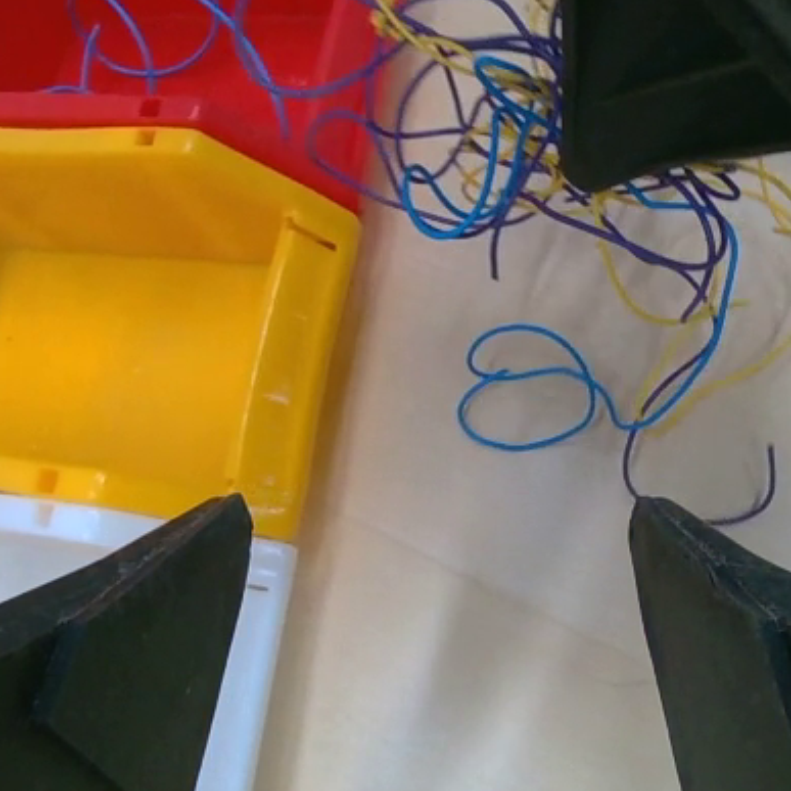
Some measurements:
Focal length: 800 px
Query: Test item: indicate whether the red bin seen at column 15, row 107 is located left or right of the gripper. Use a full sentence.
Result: The side of the gripper that the red bin seen at column 15, row 107 is on is the left.
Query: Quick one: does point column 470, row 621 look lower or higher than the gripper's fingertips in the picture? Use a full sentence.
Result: In the picture, point column 470, row 621 appears lower than the gripper's fingertips.
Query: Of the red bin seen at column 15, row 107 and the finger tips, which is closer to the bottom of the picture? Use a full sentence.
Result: The finger tips are closer to the bottom edge than the red bin seen at column 15, row 107.
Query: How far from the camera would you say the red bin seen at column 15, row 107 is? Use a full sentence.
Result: The red bin seen at column 15, row 107 is at a depth of 26 cm.
